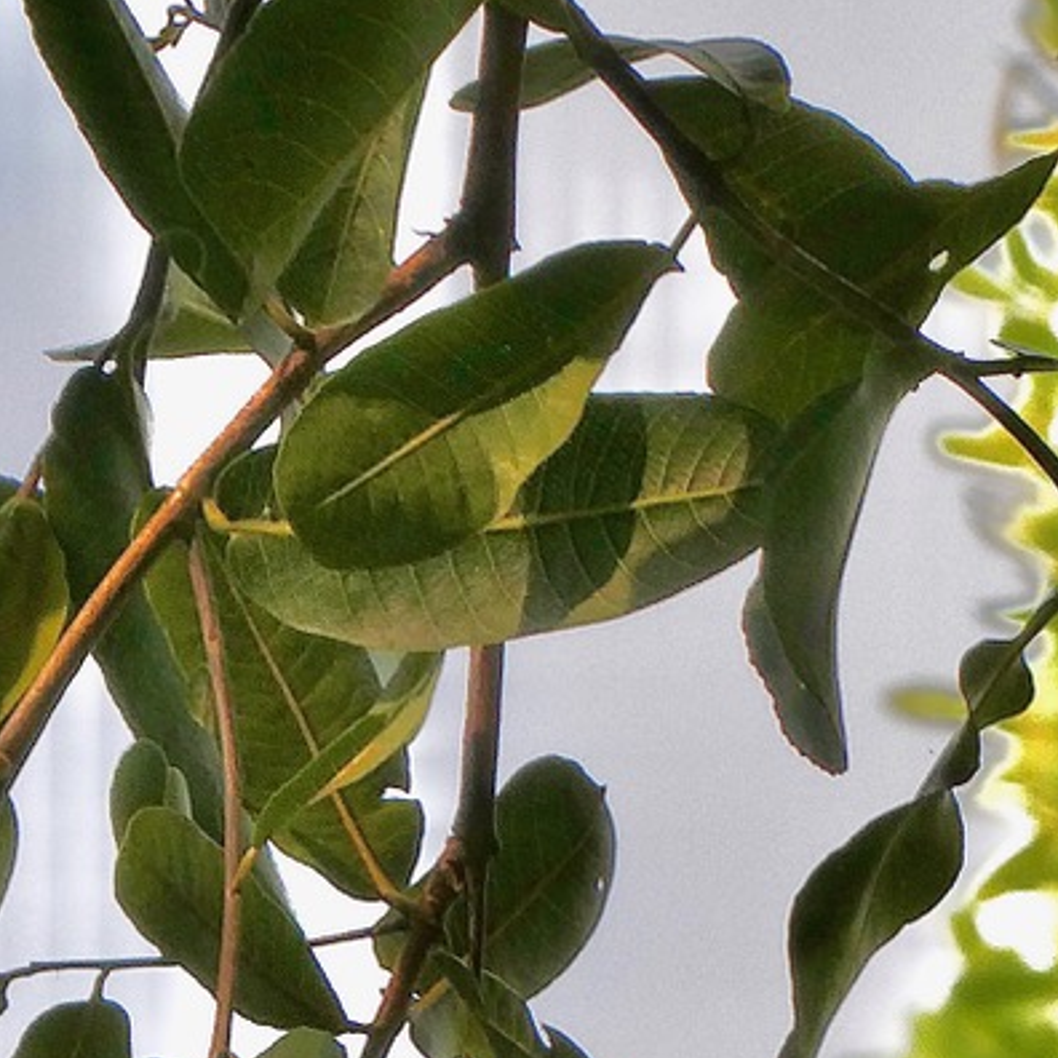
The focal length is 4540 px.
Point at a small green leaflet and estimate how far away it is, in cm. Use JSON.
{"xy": [549, 538], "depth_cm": 64.1}
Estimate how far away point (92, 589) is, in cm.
68.9
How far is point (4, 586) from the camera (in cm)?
68.7
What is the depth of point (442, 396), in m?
0.629
